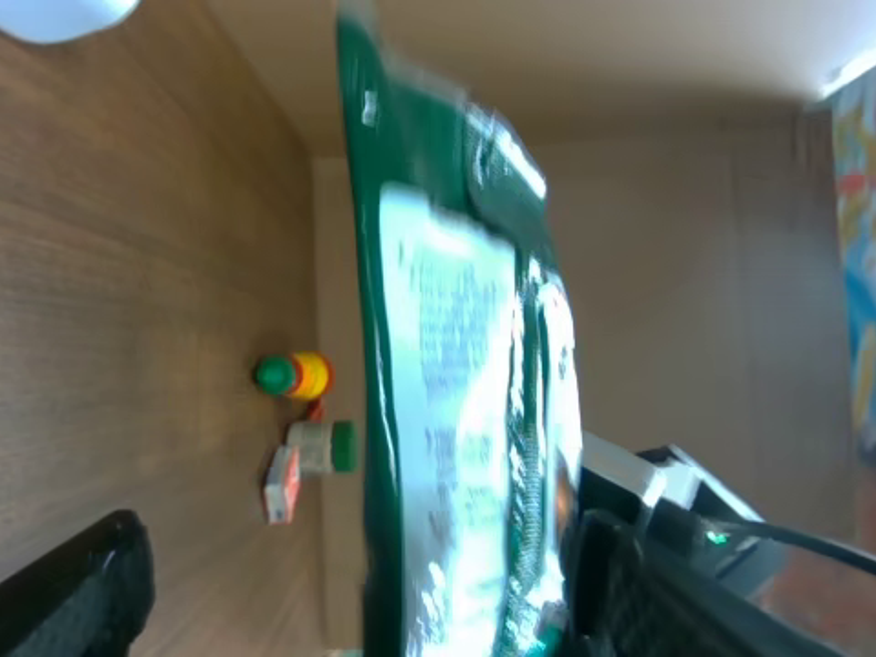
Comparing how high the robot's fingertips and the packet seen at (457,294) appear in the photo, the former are lower.
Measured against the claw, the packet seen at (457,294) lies right.
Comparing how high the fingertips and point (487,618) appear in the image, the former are higher.
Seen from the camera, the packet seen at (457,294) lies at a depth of 88 mm.
